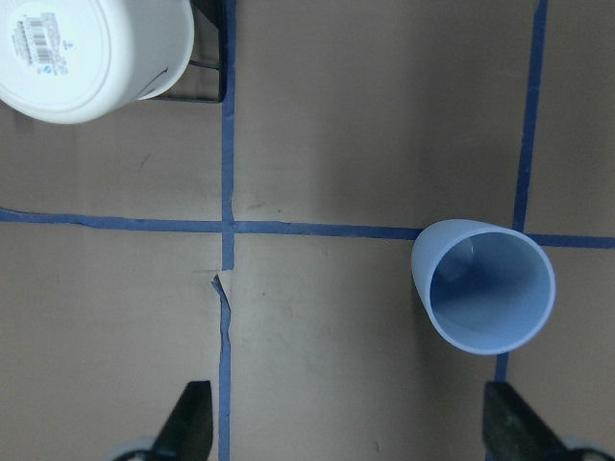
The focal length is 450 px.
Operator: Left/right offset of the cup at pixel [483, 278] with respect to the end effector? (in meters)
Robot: That's 0.123 m to the right.
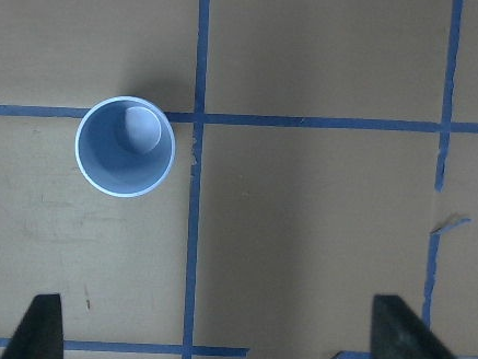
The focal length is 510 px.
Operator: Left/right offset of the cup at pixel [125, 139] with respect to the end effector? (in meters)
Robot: That's 0.063 m to the left.
